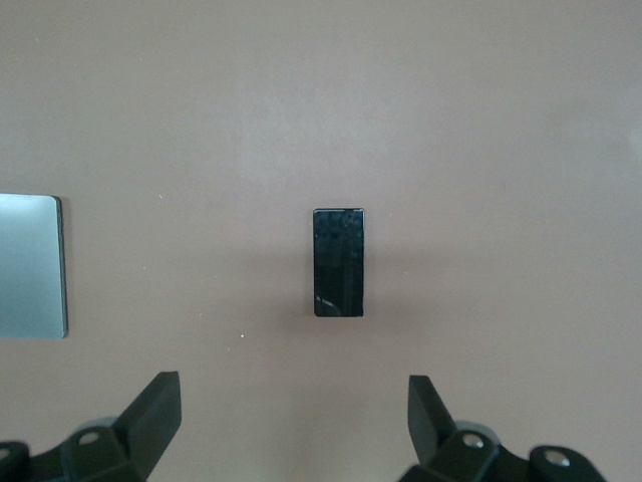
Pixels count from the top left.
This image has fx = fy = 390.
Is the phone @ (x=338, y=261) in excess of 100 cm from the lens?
nope
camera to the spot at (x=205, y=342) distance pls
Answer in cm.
58.0 cm
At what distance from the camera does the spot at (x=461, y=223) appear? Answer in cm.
55.4 cm
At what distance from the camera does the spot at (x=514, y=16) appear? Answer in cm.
51.4 cm
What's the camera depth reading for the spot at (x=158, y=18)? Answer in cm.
51.7 cm
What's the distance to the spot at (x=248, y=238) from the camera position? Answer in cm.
55.9 cm
